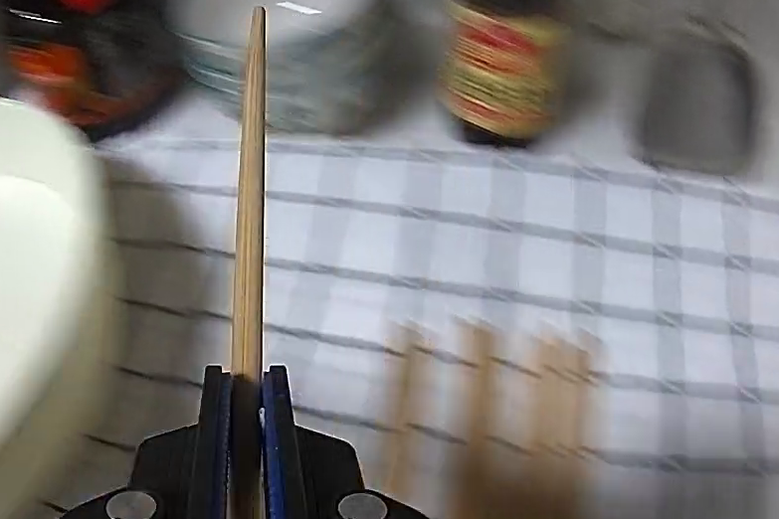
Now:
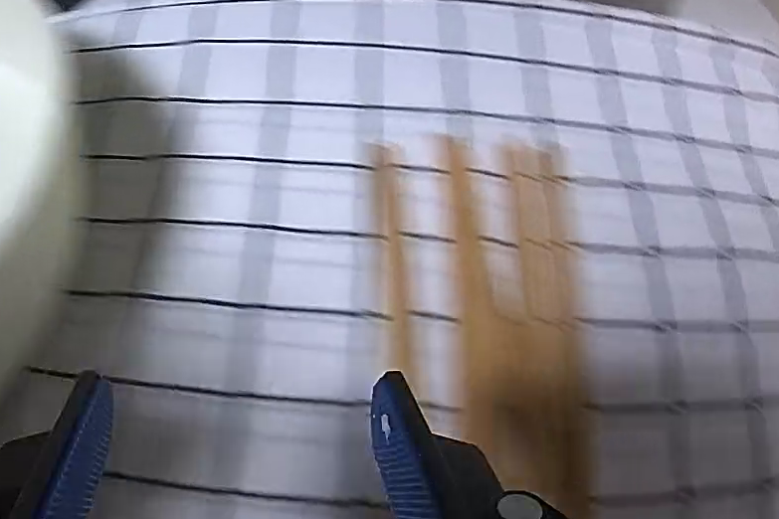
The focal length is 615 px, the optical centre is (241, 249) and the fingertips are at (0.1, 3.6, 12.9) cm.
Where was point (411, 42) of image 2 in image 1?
[464, 210]
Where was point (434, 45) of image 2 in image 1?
[487, 215]
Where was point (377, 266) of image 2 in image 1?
[383, 461]
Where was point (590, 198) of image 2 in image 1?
[620, 399]
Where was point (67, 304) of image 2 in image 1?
[87, 448]
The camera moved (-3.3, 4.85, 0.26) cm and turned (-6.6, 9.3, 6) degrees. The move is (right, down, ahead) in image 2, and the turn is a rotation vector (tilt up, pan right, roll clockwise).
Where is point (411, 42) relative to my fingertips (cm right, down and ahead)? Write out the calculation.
Same point in image 1: (464, 210)
Lens distortion: too large to triangulate
Depth ≈ 31.6 cm
Right of the camera ≈ 9.4 cm
Down from the camera ≈ -11.4 cm
From the fingertips = (right, down, depth) − fingertips = (9.4, -11.4, 31.6) − (0.1, 3.6, 12.9) = (9.3, -15.0, 18.7) cm
Would the fingertips close on that exact spot? no
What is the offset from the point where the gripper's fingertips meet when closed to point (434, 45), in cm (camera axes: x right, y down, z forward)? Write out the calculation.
Same point in image 1: (487, 215)
Lens distortion: too large to triangulate
Depth ≈ 31.4 cm
Right of the camera ≈ 10.7 cm
Down from the camera ≈ -11.3 cm
From the fingertips = (right, down, depth) − fingertips = (10.7, -11.3, 31.4) − (0.1, 3.6, 12.9) = (10.6, -14.9, 18.5) cm
Would the fingertips close on that exact spot? no
